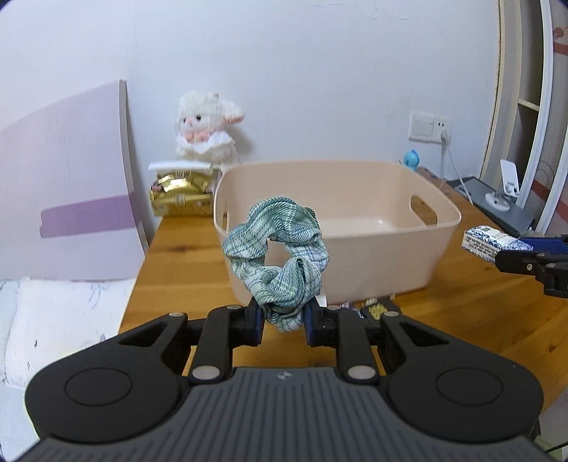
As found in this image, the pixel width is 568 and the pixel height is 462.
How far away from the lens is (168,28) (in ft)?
1.440

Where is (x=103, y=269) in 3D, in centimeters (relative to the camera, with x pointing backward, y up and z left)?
(-62.6, -11.3, 52.3)

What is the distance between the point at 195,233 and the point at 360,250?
0.974 ft

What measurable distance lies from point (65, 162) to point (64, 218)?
6.16 inches

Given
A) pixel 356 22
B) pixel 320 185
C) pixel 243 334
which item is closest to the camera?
pixel 243 334

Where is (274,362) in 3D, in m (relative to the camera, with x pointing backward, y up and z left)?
(-0.247, -0.134, 0.010)

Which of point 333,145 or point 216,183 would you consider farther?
point 333,145

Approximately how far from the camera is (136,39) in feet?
1.425

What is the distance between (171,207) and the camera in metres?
0.463

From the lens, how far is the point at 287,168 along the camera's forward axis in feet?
1.298

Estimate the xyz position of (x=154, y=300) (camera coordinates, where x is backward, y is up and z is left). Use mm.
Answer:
(-311, -92, 171)

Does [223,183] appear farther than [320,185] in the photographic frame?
No

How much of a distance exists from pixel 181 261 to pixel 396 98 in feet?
2.172

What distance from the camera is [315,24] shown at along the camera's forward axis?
0.488 metres

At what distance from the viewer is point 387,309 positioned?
0.264m

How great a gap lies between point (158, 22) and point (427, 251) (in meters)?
0.703

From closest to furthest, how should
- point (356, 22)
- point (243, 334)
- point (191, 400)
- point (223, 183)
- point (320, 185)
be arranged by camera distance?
1. point (191, 400)
2. point (243, 334)
3. point (223, 183)
4. point (320, 185)
5. point (356, 22)

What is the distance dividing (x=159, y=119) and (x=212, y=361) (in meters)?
0.657

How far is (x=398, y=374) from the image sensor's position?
0.056m

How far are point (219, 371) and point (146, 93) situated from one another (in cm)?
67.0

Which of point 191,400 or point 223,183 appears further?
point 223,183

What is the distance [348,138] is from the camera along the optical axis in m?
0.671

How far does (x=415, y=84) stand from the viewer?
0.597m
